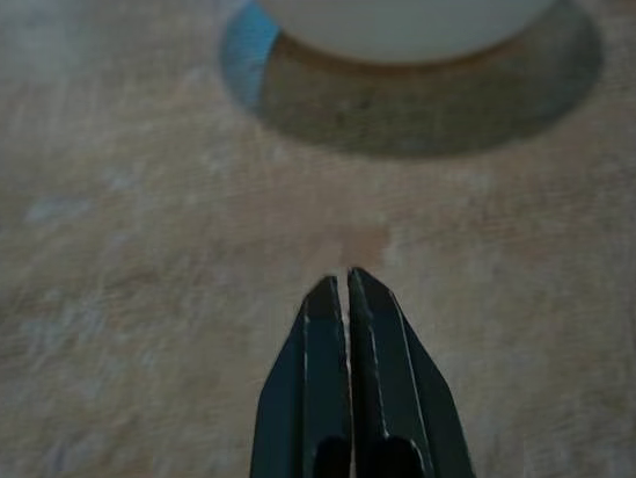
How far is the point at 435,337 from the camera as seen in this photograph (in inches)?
4.63

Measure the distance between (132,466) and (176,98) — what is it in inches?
5.21

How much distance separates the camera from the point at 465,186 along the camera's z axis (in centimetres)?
14.6

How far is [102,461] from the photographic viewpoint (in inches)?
4.17

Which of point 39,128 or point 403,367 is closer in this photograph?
point 403,367

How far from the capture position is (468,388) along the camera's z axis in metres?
0.110

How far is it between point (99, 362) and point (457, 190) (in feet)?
0.368

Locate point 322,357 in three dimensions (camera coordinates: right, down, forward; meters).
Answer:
(0.001, 0.019, 0.075)

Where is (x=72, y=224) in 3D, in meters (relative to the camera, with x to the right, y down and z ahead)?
(-0.078, -0.005, 0.148)

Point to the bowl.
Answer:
(406,5)

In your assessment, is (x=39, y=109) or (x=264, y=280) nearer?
(x=264, y=280)

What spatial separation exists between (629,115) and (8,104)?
0.772 ft

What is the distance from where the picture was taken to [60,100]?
18.9cm

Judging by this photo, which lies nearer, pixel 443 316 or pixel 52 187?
pixel 443 316

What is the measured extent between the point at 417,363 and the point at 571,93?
0.455 feet

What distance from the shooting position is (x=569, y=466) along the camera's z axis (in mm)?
100

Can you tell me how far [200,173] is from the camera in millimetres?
157

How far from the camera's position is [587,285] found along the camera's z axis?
0.404ft
